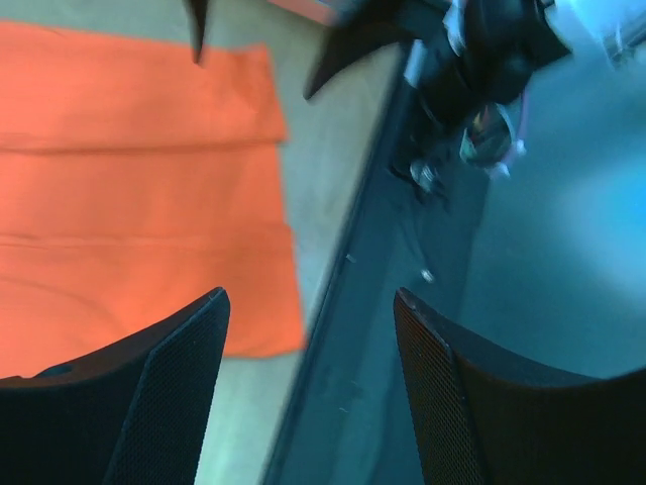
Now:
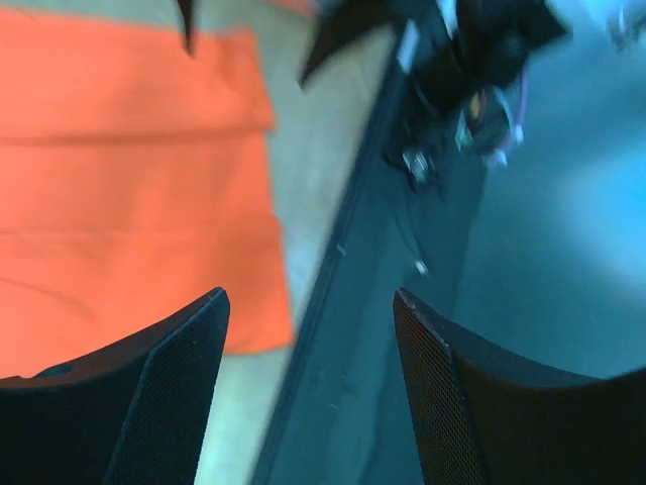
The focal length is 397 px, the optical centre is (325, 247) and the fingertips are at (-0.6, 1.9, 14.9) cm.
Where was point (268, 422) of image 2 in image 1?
[280, 425]
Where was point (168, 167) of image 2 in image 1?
[181, 176]
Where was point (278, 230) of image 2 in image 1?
[289, 238]
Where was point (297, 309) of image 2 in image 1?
[308, 315]
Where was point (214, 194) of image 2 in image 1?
[227, 203]
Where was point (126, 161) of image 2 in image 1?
[138, 169]
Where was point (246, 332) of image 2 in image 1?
[259, 337]
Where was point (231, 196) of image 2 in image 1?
[244, 205]
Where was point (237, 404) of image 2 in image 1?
[251, 406]
